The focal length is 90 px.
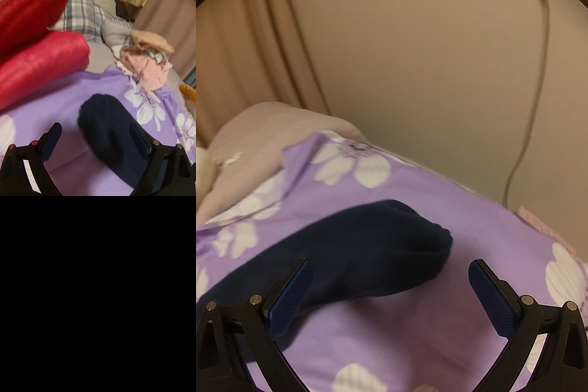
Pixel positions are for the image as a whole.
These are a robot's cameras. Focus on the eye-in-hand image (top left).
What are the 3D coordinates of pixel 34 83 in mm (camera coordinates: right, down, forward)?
(-98, -22, 116)

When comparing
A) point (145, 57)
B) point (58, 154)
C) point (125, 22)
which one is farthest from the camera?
point (125, 22)

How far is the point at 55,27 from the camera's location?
26.7 cm

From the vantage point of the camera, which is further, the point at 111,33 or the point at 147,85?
the point at 111,33

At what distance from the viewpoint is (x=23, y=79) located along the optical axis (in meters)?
0.098

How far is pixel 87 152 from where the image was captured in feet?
0.464

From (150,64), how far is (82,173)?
0.376 m

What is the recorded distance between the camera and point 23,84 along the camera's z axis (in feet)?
0.333

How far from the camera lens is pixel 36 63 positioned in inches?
4.15

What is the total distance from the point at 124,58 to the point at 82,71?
0.742 ft

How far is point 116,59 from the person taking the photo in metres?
0.406

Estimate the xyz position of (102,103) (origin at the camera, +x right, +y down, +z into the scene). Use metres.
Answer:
(0.007, 0.009, 0.158)

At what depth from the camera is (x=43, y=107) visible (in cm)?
16.0

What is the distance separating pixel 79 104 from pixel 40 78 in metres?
0.100

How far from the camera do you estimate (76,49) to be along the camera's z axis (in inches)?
5.23

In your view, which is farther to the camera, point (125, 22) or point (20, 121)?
point (125, 22)

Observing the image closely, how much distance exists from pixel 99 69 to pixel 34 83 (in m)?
0.229

